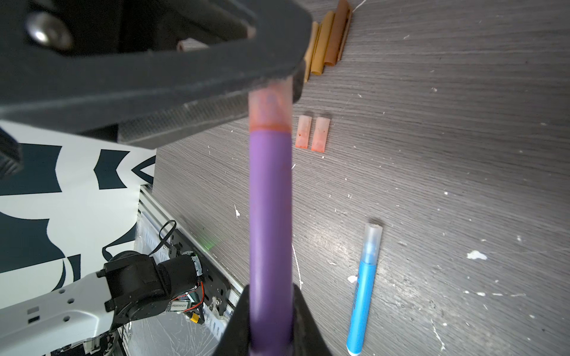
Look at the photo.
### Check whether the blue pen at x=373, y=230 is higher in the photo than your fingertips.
Yes.

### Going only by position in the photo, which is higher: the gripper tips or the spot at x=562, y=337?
The gripper tips.

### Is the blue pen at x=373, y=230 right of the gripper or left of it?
Right.

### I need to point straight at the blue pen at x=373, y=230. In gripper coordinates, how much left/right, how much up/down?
9.6 centimeters right, 4.3 centimeters down.

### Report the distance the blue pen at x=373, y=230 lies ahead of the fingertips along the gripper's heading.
9.4 centimeters.

